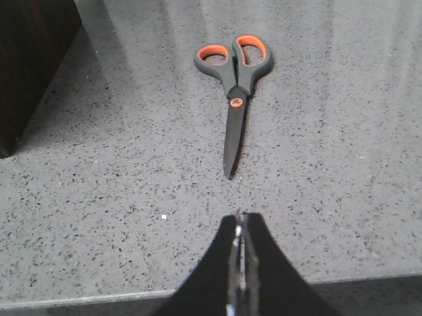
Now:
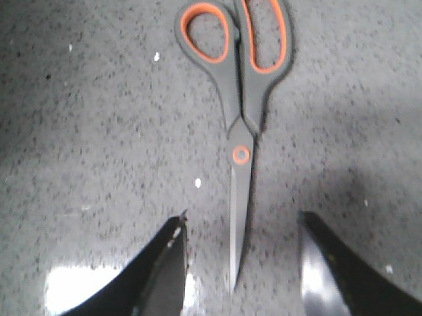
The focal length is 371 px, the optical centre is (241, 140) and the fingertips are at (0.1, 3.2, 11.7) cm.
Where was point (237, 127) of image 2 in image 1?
[234, 91]
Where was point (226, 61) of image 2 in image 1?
[227, 63]
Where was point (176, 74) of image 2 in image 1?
[193, 79]
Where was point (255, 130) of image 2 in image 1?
[247, 91]
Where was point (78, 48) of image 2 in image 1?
[130, 75]
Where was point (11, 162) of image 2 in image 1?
[70, 126]
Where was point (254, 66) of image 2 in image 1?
[245, 64]
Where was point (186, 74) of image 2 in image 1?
[200, 79]
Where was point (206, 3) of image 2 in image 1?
[214, 45]
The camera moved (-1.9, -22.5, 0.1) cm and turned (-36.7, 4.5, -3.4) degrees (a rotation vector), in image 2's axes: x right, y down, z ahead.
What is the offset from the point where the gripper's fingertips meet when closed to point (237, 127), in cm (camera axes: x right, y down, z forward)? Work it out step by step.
In image 1: (234, 91)
Lens distortion: small
With the camera's turn undone = (234, 91) rotated by (36.7, -4.5, 3.4) degrees = (208, -224)
Disparity in y = -224 − 127 = -351 px
Pixels from centre = -224 − 140 = -364 px
Depth = (focal length × move down − pixels from centre × move ahead) ÷ disparity = (371 × (-22.5) − (-364) × 0.1) ÷ (-351) = (-8347.5 − (-36.4)) ÷ (-351) = -8311.1 ÷ (-351) = 23.7 cm
Right of the camera = (x − centre x) × depth ÷ focal length = (237 − 241) × 23.7 ÷ 371 = -0.3 cm
Down from the camera = (y − centre y) × depth ÷ focal length = (127 − 140) × 23.7 ÷ 371 = -0.8 cm
From the fingertips = (right, down, depth) − fingertips = (-0.3, -0.8, 23.7) − (0.1, 3.2, 11.7) = (-0.4, -4.0, 12.0) cm
Between the fingers? no
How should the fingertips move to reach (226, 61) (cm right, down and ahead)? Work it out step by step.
In image 1: (227, 63)
Lens distortion: small
With the camera's turn undone = (227, 63) rotated by (36.7, -4.5, 3.4) degrees = (199, -283)
Disparity in y = -283 − 61 = -344 px
Pixels from centre = -283 − 140 = -423 px
Depth = (focal length × move down − pixels from centre × move ahead) ÷ disparity = (371 × (-22.5) − (-423) × 0.1) ÷ (-344) = (-8347.5 − (-42.3)) ÷ (-344) = -8305.2 ÷ (-344) = 24.1 cm
Right of the camera = (x − centre x) × depth ÷ focal length = (226 − 241) × 24.1 ÷ 371 = -1.0 cm
Down from the camera = (y − centre y) × depth ÷ focal length = (61 − 140) × 24.1 ÷ 371 = -5.1 cm
From the fingertips = (right, down, depth) − fingertips = (-1.0, -5.1, 24.1) − (0.1, 3.2, 11.7) = (-1.1, -8.3, 12.4) cm
Between the fingers? no
